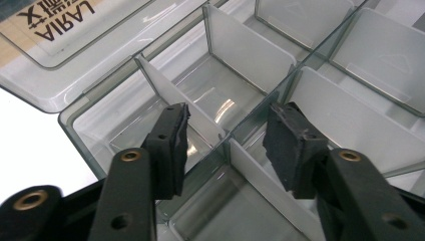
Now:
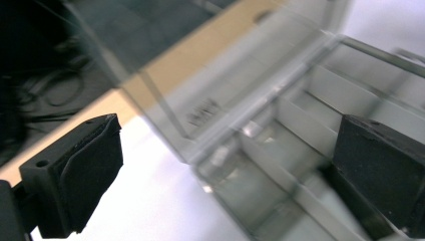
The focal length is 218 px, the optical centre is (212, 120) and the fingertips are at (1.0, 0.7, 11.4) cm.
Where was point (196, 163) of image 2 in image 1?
[62, 108]
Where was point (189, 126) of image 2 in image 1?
[30, 37]
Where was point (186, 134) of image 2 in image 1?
[30, 56]
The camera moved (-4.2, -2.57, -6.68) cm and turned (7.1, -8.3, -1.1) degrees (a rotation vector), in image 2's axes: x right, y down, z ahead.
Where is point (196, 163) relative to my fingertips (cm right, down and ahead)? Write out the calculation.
In image 1: (62, 108)
Lens distortion: small
Without the rotation = (62, 108) rotated by (-7.1, 8.3, 1.1) degrees = (105, 133)
Parallax in x = 105 − 196 = -91 px
Pixels from centre = 105 − 212 = -107 px
Depth = (focal length × move right − pixels from centre × move ahead) / parallax = (218 × (-4.2) − (-107) × (-6.68)) / (-91) = (-915.6 − 714.76) / (-91) = -1630.36 / (-91) = 17.9 cm
Right of the camera = (x − centre x) × depth / focal length = (196 − 212) × 17.9 / 218 = -1.3 cm
Down from the camera = (y − centre y) × depth / focal length = (163 − 120) × 17.9 / 218 = 3.5 cm
Offset = (right, down, depth) − fingertips = (-1.3, 3.5, 17.9) − (1.0, 0.7, 11.4) = (-2.3, 2.8, 6.5) cm
Would closing now pinch that exact spot? no
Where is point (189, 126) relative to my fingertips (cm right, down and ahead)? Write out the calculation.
In image 1: (30, 37)
Lens distortion: small
Without the rotation = (30, 37) rotated by (-7.1, 8.3, 1.1) degrees = (84, 70)
Parallax in x = 84 − 189 = -105 px
Pixels from centre = 84 − 212 = -128 px
Depth = (focal length × move right − pixels from centre × move ahead) / parallax = (218 × (-4.2) − (-128) × (-6.68)) / (-105) = (-915.6 − 855.04) / (-105) = -1770.64 / (-105) = 16.9 cm
Right of the camera = (x − centre x) × depth / focal length = (189 − 212) × 16.9 / 218 = -1.8 cm
Down from the camera = (y − centre y) × depth / focal length = (126 − 120) × 16.9 / 218 = 0.5 cm
Offset = (right, down, depth) − fingertips = (-1.8, 0.5, 16.9) − (1.0, 0.7, 11.4) = (-2.8, -0.2, 5.5) cm
Would closing now pinch that exact spot? no
